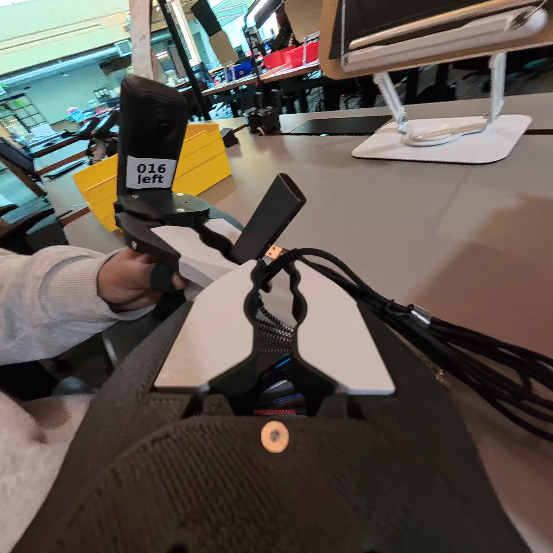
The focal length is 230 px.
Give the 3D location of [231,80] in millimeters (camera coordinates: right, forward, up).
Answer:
(-467, 2402, 2029)

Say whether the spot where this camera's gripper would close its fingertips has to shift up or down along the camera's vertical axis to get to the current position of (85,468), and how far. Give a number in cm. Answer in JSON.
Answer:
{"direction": "down", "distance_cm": 4.7}

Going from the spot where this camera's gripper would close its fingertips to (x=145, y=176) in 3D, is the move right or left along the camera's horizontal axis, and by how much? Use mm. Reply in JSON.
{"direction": "left", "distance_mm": 113}

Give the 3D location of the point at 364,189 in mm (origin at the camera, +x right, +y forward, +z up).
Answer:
(133, 351, 132)

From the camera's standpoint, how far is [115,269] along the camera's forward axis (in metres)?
0.20

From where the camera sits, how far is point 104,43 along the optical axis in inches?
179.81

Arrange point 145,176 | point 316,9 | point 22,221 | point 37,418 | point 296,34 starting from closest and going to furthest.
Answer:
point 145,176, point 37,418, point 22,221, point 316,9, point 296,34

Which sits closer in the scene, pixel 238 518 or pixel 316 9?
pixel 238 518

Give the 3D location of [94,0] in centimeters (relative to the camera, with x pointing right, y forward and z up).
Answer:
(-335.2, 426.9, 507.5)

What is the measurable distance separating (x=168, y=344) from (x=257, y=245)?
8.3cm

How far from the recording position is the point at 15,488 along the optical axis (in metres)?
0.15

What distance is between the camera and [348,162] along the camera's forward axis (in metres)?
0.43

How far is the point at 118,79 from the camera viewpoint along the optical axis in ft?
14.44

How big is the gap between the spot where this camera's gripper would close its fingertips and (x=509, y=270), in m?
0.21

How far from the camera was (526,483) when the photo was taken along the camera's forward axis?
0.12m

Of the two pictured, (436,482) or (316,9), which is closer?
(436,482)

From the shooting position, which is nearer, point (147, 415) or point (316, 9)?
point (147, 415)

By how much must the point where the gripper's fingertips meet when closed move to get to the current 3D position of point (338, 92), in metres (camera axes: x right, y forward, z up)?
(0.517, 1.777, 1.514)

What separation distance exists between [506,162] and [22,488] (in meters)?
0.57

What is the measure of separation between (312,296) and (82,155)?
77.95 inches

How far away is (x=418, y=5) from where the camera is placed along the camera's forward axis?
0.27 meters

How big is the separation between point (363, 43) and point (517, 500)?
475 mm

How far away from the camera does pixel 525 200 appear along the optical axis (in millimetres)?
250

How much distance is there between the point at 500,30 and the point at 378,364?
350 mm

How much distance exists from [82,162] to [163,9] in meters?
0.90

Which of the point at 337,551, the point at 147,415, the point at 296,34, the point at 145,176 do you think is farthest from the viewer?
the point at 296,34

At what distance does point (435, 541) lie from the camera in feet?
0.12
